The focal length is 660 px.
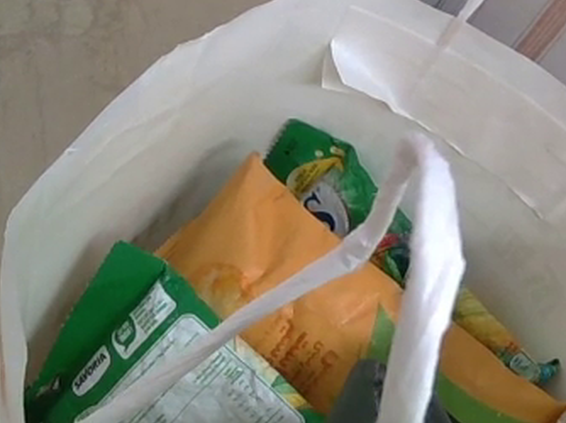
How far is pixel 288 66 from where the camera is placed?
0.813ft

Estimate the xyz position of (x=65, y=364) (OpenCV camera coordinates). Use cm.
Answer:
(-7.6, 5.4, 25.3)

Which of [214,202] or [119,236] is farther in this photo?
[214,202]

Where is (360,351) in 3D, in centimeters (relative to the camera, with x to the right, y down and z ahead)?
(3.0, 5.3, 25.6)

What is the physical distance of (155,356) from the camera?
0.778ft

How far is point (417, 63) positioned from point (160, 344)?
0.138 metres

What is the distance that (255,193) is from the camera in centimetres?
26.4

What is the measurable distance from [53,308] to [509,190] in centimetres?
17.8

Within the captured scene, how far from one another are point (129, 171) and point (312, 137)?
0.332 ft

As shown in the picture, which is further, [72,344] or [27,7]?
[27,7]

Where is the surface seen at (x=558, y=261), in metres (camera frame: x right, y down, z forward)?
(0.117, 0.022, 0.270)

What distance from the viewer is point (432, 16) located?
0.230 meters

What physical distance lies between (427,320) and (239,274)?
7.13 inches

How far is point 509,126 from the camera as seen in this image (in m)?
0.250

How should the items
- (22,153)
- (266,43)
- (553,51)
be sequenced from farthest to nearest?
(553,51), (22,153), (266,43)

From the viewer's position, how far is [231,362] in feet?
0.771

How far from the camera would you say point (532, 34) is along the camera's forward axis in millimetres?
670

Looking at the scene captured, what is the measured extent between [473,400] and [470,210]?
3.19 inches

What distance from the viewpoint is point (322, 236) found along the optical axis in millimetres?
265

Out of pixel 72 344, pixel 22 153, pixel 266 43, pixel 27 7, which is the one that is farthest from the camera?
pixel 27 7

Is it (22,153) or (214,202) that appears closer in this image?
(214,202)

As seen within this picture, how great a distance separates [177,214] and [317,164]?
65 mm

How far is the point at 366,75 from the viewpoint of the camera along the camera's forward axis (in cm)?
25.4
